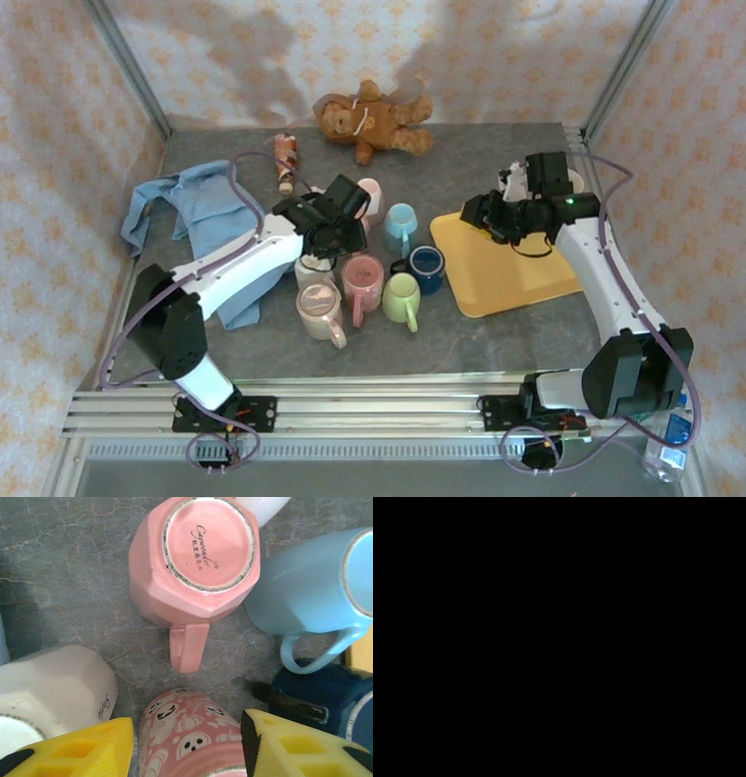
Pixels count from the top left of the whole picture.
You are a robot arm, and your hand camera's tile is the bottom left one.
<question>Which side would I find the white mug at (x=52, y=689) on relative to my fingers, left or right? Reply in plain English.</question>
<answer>In this image, the white mug at (x=52, y=689) sits on the gripper's left.</answer>
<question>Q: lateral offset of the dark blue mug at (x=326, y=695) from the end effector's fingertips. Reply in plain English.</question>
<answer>The left/right gap between the gripper fingers and the dark blue mug at (x=326, y=695) measures 11.3 cm right.</answer>
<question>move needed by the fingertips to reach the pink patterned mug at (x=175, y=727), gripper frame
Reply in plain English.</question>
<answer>In gripper coordinates, the offset from the fingertips to the pink patterned mug at (x=175, y=727) is 0.7 cm left, 4.4 cm down and 3.8 cm forward.</answer>
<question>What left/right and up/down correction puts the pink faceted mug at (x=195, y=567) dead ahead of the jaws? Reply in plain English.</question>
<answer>Centering the claw on the pink faceted mug at (x=195, y=567) means moving it 0.4 cm right and 5.4 cm up.</answer>
